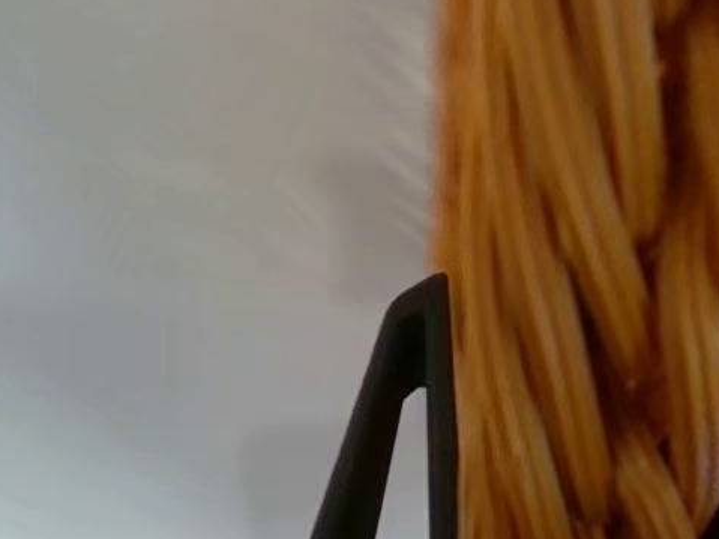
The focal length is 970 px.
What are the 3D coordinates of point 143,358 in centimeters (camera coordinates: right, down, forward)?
(-3.7, 1.5, 16.9)

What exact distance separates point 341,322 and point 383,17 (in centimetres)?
5.4

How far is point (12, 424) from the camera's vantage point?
0.169 m

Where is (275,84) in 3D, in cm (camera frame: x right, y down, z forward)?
(-1.2, -2.8, 15.3)

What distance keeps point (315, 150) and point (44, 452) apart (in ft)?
0.236

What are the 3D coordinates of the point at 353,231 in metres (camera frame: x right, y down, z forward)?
(-0.001, -0.006, 0.168)

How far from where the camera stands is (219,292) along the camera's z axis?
0.167 meters

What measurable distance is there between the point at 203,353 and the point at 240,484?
31 mm

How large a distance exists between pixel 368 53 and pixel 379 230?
0.031 m

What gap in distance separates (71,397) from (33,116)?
0.050 m

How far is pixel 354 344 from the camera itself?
180 mm

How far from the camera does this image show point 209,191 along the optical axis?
15.8cm

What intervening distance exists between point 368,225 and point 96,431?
60mm

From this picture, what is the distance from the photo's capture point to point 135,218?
6.18 inches

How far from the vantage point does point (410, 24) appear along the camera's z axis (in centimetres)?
15.4

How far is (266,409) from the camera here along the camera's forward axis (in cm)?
18.2

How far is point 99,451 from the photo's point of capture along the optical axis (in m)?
0.176

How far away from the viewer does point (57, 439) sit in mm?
172
